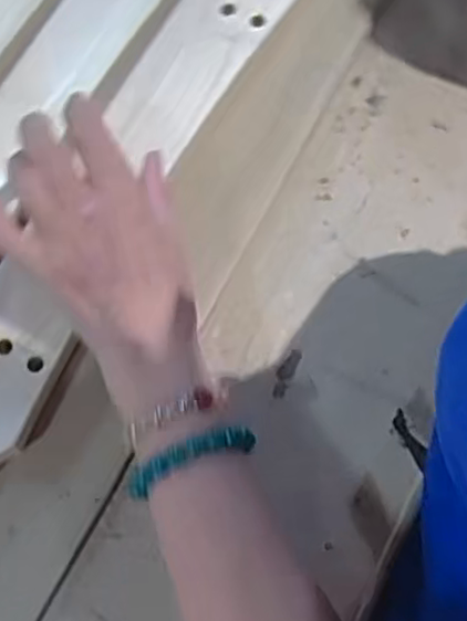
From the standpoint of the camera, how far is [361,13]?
530 mm

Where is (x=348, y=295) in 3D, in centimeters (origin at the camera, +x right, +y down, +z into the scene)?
(6.7, -0.8, 46.9)

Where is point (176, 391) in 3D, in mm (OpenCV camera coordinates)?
(-27, 39, 345)

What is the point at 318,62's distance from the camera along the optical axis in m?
0.512

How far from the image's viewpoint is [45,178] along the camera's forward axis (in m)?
0.357

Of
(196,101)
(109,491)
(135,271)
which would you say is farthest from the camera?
(196,101)

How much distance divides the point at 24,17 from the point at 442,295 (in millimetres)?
333

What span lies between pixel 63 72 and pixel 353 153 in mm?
195

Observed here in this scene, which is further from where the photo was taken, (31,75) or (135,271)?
(31,75)

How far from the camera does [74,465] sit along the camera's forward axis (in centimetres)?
41.3

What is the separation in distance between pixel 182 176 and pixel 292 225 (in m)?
0.076

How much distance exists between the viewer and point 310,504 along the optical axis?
0.424m

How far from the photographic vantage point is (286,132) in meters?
0.497

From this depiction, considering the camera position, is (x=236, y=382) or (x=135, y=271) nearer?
(x=135, y=271)

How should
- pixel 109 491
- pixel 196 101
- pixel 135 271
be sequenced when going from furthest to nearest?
pixel 196 101 > pixel 109 491 > pixel 135 271

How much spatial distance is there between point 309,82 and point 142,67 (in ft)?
0.370

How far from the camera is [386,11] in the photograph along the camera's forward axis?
53.7cm

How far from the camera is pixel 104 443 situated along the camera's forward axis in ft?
1.364

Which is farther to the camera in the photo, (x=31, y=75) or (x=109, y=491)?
(x=31, y=75)

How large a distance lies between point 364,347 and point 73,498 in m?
0.192

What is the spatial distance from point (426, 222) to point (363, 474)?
0.164m

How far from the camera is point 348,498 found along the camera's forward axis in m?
0.425

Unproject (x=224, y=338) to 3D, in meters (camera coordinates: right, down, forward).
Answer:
(-0.007, 0.018, 0.457)
